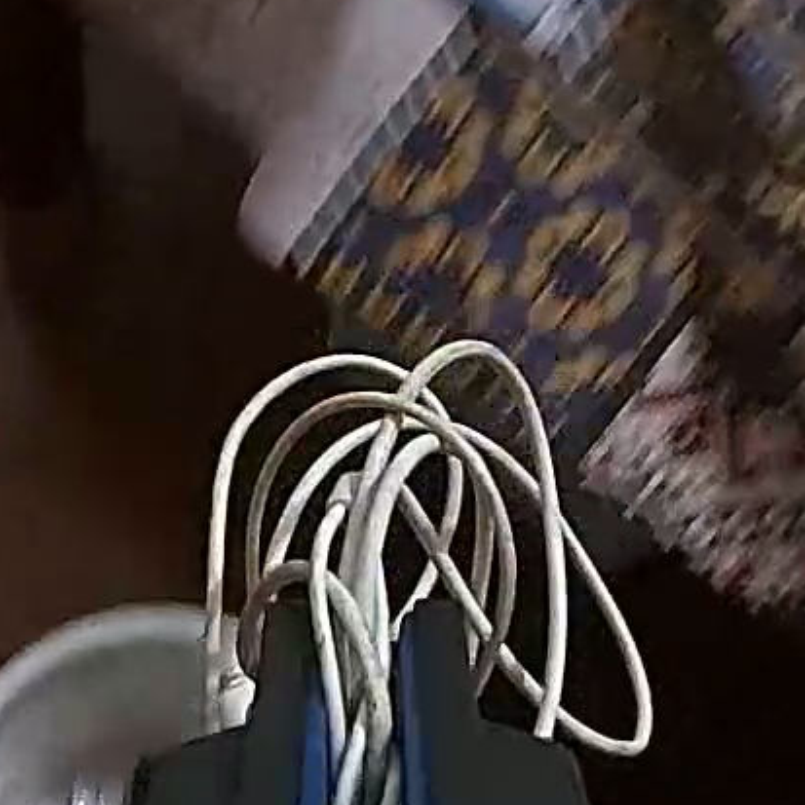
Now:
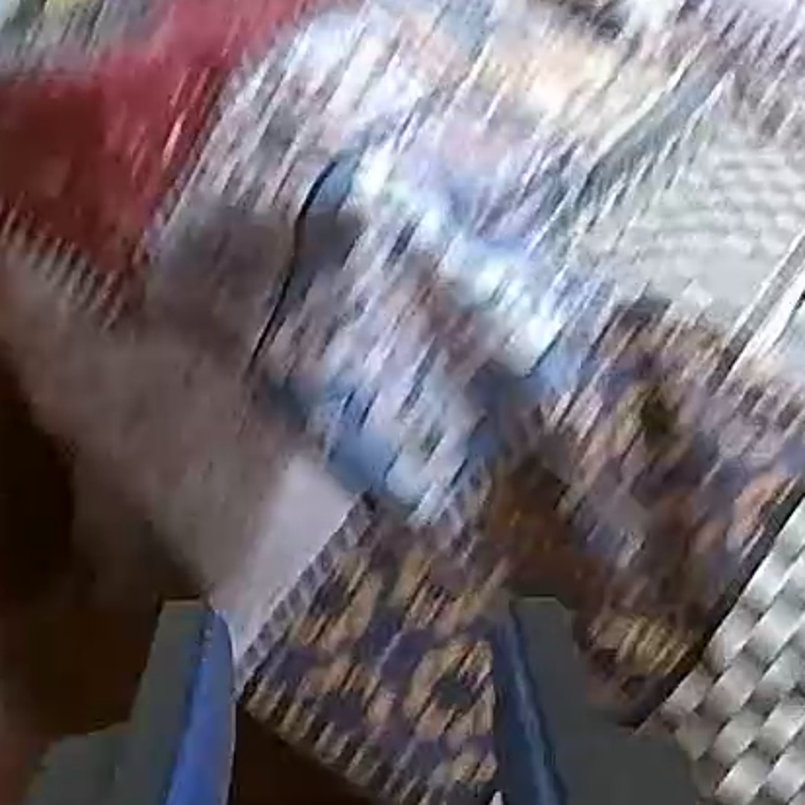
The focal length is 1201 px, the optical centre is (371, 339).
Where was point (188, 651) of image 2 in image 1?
moved
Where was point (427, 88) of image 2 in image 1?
out of view
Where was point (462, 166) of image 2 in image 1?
out of view
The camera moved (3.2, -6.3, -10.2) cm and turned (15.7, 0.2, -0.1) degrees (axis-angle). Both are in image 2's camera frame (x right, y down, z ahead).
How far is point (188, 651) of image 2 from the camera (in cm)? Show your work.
In image 1: it moved, so can't triangulate
Estimated depth: about 11.2 cm
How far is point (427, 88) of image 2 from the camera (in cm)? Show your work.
In image 1: out of view, so can't triangulate
Estimated depth: about 56.3 cm
